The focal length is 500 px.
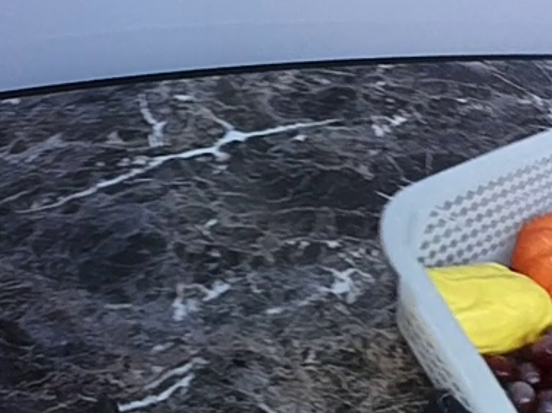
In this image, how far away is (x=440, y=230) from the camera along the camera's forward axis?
30.5 centimetres

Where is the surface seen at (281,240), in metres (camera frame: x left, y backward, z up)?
(-0.004, -0.371, -0.025)

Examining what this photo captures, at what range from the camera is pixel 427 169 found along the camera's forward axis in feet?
1.435

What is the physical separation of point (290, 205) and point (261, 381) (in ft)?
0.472

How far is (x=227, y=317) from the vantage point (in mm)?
327

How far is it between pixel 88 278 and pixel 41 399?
0.092 metres

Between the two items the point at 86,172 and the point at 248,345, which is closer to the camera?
the point at 248,345

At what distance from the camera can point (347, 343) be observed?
327 millimetres

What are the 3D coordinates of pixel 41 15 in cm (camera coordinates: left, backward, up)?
(21.7, -40.1, 17.3)

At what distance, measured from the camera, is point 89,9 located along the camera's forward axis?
0.414 m

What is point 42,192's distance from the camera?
36.5 centimetres

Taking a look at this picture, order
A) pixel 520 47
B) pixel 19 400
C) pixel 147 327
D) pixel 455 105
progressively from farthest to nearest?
pixel 520 47 → pixel 455 105 → pixel 147 327 → pixel 19 400

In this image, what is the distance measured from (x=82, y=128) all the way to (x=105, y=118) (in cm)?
2.3

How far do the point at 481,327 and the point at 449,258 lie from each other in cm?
6.3

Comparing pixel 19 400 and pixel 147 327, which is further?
pixel 147 327

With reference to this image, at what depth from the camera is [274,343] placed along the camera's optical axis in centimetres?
32.1

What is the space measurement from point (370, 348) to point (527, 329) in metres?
0.107

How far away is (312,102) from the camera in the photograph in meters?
0.471

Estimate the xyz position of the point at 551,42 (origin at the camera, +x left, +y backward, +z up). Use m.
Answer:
(-0.404, -0.625, 0.229)

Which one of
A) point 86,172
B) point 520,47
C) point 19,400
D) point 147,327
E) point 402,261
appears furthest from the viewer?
point 520,47

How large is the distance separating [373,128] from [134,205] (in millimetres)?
229

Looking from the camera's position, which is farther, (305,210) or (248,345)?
(305,210)

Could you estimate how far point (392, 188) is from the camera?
418 mm
